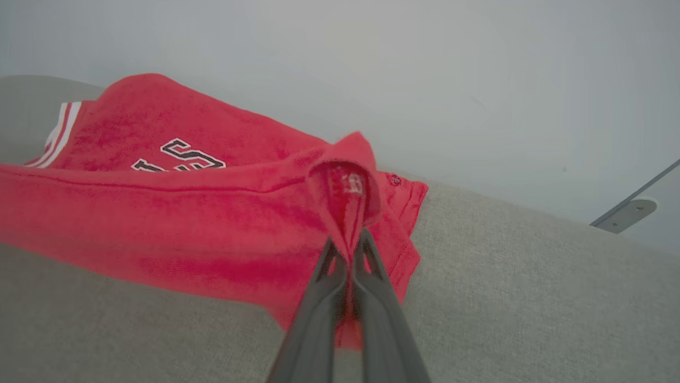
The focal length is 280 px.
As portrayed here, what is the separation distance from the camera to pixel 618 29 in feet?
0.849

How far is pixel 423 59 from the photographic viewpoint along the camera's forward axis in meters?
0.341

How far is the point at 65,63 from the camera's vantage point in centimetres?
51.8

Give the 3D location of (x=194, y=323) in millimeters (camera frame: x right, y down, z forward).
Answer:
(-109, 100, 210)

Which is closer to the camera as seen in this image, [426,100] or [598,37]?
[598,37]

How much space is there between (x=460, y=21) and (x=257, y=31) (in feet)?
0.828

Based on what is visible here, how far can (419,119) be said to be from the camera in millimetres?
407

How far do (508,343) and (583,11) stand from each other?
31.5 cm

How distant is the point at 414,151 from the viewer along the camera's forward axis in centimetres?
45.8

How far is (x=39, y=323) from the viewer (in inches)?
8.06

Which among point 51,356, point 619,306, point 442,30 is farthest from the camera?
point 442,30

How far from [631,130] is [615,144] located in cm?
2.5

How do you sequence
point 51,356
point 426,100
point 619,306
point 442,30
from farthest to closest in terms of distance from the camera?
point 426,100 > point 442,30 > point 619,306 > point 51,356

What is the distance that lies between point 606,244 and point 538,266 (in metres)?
0.103

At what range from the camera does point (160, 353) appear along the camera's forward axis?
19.7cm

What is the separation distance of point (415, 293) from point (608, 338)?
6.60 inches

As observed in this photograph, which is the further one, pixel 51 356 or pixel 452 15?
pixel 452 15

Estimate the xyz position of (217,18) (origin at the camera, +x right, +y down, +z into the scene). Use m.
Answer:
(-0.164, -0.231, 0.369)

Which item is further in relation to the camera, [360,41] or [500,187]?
[500,187]

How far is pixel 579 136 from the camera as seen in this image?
0.359 m

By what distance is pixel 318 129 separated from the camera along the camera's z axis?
47.4 centimetres

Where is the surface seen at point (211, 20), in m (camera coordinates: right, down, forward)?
(-0.174, -0.232, 0.374)

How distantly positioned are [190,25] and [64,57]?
0.332 metres
